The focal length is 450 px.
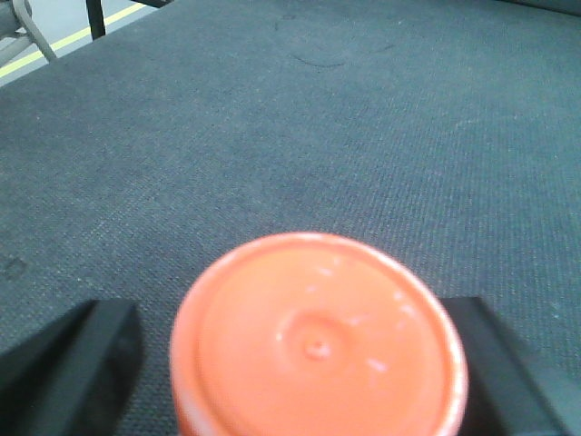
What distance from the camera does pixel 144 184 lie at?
0.198 m

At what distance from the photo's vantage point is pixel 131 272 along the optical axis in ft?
0.534

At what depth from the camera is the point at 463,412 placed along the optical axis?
0.233 feet

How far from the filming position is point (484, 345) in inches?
3.13

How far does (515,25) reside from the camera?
392 mm

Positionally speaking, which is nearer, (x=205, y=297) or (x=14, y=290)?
(x=205, y=297)

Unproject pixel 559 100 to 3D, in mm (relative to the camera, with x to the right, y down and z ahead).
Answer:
(184, -65, 297)

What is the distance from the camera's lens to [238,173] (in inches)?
8.23

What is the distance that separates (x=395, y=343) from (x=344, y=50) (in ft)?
0.901

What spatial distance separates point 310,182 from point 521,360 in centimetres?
14.1

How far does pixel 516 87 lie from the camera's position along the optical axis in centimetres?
30.4

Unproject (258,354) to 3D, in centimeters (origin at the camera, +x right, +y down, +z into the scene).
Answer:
(-0.4, 2.6, 7.6)

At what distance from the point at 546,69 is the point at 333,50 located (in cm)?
15.8

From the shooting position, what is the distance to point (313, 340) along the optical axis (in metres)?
0.078

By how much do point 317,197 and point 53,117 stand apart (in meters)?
0.139

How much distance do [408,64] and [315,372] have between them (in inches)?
11.03

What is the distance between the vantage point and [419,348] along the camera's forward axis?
0.076 m

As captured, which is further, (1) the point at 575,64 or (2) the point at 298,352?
(1) the point at 575,64

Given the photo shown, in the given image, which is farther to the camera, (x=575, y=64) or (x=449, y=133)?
(x=575, y=64)

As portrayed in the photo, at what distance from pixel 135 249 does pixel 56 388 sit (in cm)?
10.2

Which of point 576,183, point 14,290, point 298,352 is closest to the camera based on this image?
point 298,352

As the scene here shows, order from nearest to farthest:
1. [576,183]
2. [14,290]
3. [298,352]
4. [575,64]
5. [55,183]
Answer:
[298,352] < [14,290] < [55,183] < [576,183] < [575,64]

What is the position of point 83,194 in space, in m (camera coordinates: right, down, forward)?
(-0.082, -0.002, 0.190)
